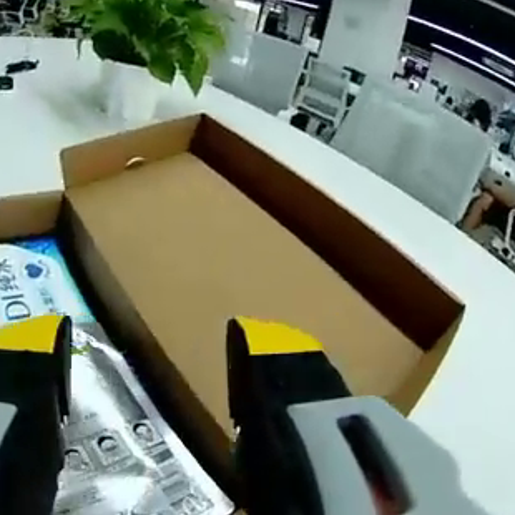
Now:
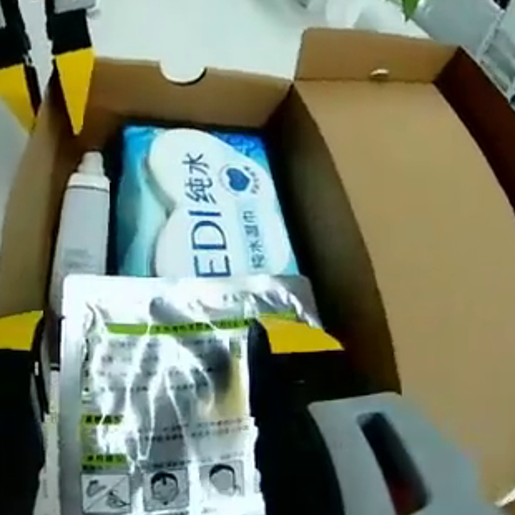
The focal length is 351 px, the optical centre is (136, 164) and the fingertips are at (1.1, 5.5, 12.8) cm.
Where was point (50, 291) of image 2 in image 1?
out of view
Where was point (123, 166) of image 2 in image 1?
out of view
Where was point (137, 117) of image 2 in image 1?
out of view
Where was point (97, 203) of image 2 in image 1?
out of view
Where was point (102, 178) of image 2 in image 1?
out of view
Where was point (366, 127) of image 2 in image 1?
[128, 209]
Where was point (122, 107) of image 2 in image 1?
out of view
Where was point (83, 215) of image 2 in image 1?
out of view
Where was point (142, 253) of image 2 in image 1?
out of view
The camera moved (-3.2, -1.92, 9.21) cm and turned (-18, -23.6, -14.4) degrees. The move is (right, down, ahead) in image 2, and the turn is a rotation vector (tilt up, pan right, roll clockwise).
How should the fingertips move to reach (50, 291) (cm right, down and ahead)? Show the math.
Same point in image 1: out of view, so can't triangulate
Estimated depth ≈ 16.9 cm
Right of the camera ≈ -4.4 cm
Down from the camera ≈ 6.6 cm
Offset = (right, down, depth) - fingertips = (-4.4, 6.6, 16.9) - (1.1, 5.5, 12.8) = (-5.5, 1.1, 4.1) cm
Between the fingers? no
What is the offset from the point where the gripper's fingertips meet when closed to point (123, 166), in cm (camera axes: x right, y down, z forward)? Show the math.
Same point in image 1: out of view, so can't triangulate
Estimated depth ≈ 20.9 cm
Right of the camera = (x - centre x) · depth / focal length = (123 - 136) · 20.9 / 351 = -0.8 cm
Down from the camera = (y - centre y) · depth / focal length = (166 - 164) · 20.9 / 351 = 0.1 cm
Offset = (right, down, depth) - fingertips = (-0.8, 0.1, 20.9) - (1.1, 5.5, 12.8) = (-1.9, -5.4, 8.1) cm
Between the fingers? no
